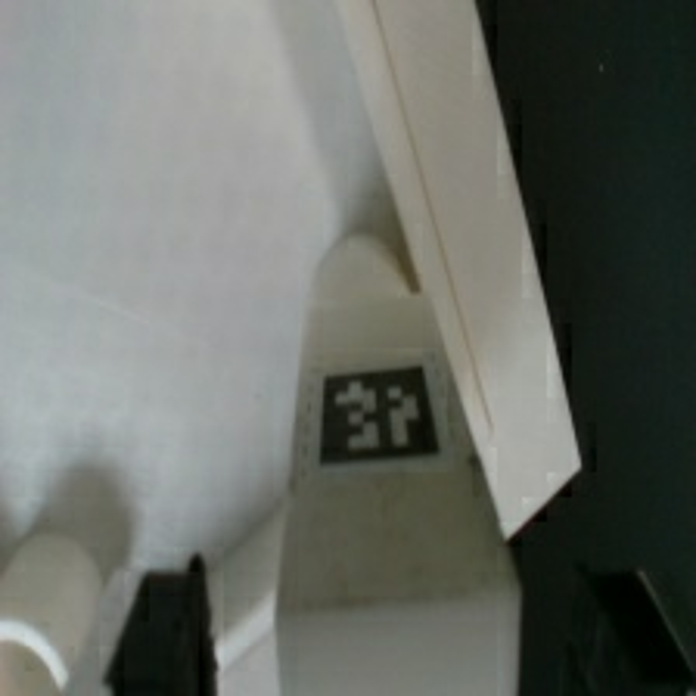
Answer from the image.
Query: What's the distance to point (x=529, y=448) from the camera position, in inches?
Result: Close to 5.4 inches.
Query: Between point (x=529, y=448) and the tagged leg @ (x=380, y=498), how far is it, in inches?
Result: Estimated: 3.1 inches.
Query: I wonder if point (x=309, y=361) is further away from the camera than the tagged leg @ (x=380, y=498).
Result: Yes.
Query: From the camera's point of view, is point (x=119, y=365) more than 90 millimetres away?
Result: Yes.
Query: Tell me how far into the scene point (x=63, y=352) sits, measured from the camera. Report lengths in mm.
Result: 147 millimetres or so.
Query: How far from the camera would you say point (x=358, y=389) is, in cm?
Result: It's about 9.5 centimetres away.
